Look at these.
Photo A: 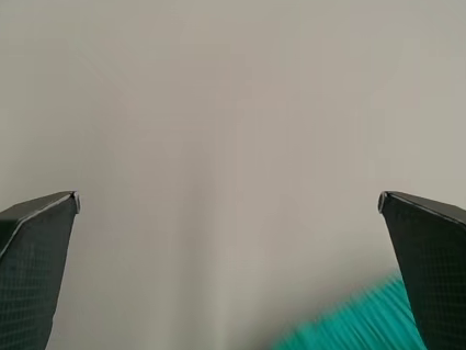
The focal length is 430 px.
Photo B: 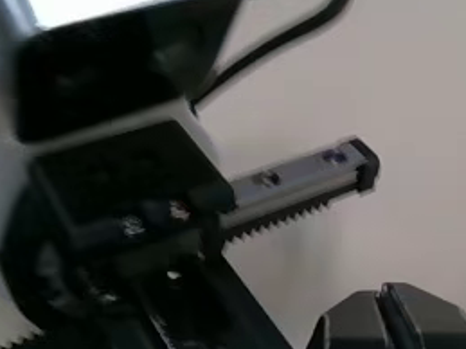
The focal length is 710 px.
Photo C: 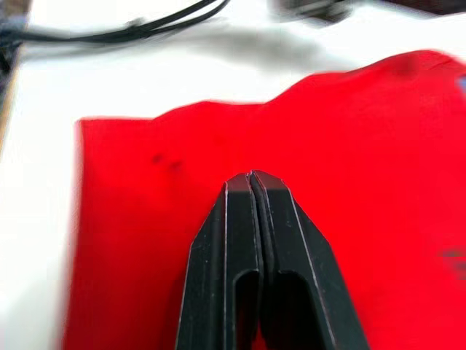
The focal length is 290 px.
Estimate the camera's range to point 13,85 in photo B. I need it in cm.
11.9 centimetres
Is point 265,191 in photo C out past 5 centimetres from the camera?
Yes
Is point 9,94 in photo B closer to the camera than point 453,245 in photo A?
No
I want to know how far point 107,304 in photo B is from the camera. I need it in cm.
14.2 centimetres
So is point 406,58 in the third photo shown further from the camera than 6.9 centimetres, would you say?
Yes
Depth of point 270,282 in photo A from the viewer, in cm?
18.7 centimetres
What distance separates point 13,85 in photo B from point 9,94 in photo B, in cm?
0.5 centimetres
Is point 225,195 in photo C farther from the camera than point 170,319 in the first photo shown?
No
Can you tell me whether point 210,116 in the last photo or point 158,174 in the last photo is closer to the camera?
Point 158,174 in the last photo
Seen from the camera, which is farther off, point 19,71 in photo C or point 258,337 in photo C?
Point 19,71 in photo C
